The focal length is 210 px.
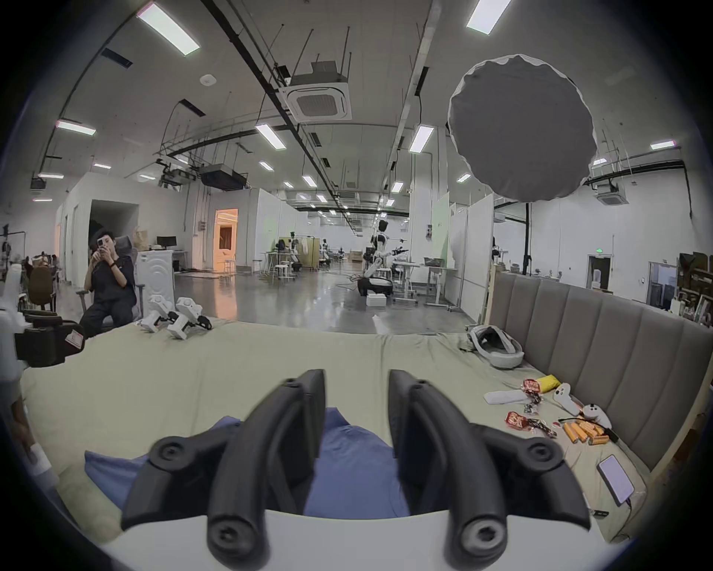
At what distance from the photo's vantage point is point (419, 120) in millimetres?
4453

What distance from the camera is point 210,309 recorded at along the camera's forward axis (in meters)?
2.812

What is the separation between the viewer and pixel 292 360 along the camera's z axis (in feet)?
2.330

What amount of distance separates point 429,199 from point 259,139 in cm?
554.0

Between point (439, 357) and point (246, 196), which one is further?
point (246, 196)

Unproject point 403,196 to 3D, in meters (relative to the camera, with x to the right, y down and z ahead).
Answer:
(1.704, -3.233, 7.089)

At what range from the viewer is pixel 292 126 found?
3.575m

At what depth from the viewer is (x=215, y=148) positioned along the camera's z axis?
16.149ft

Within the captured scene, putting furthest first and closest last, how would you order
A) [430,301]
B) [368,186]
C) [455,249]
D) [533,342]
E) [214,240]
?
[368,186], [214,240], [430,301], [455,249], [533,342]

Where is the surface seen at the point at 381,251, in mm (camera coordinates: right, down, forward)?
(479, -668, 4073)

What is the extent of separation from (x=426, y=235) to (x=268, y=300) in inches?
174.83

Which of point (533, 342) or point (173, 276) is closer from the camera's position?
point (533, 342)

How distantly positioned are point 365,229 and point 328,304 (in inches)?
169.19

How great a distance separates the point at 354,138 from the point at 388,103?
79.62 inches

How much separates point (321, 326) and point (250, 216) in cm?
566.7

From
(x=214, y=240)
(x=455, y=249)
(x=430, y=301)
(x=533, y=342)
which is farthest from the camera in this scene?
(x=214, y=240)

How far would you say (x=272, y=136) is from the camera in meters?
3.629

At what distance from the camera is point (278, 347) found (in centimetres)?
79.0

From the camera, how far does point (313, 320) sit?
273.8cm

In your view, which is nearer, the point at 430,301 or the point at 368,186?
the point at 430,301

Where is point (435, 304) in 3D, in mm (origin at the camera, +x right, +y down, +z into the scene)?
(1438, 338, 3686)

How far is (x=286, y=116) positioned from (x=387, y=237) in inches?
128.80

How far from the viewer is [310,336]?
0.943 metres
